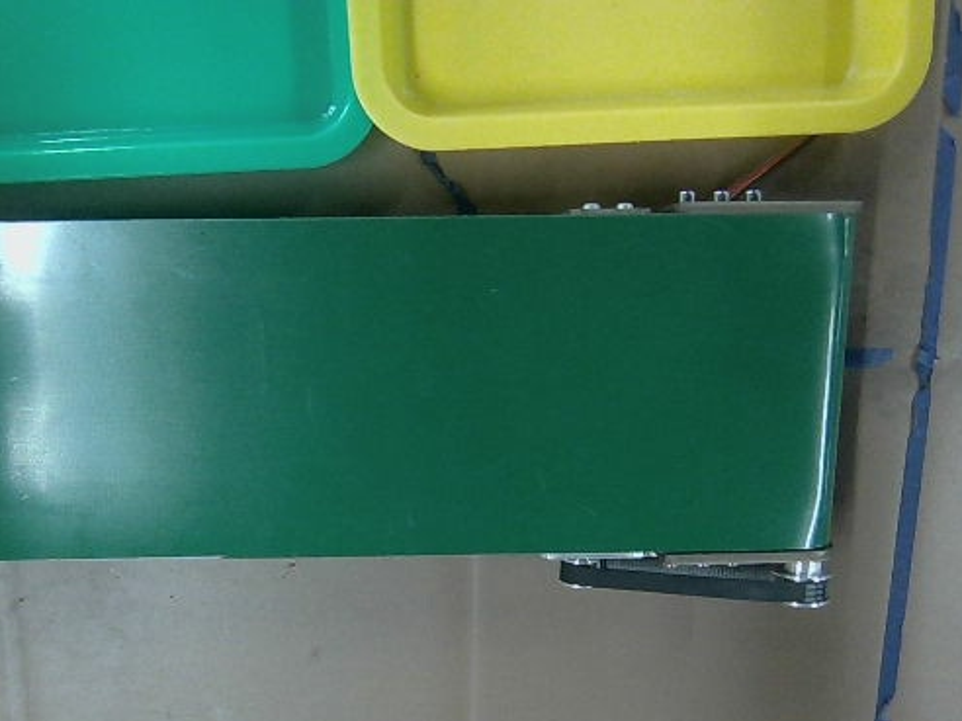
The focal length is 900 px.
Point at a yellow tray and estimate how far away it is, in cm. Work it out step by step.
Position in the image: (450, 73)
Opposite edges: (354, 75), (923, 75)
Size in pixels = 923 - 354 = 569 px
True size: about 25.7 cm
Depth = focal length * true size / size in pixels = 900 * 25.7 / 569 = 40.7 cm
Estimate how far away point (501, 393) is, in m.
0.39
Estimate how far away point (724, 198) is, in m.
0.39
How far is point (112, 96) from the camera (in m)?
0.43
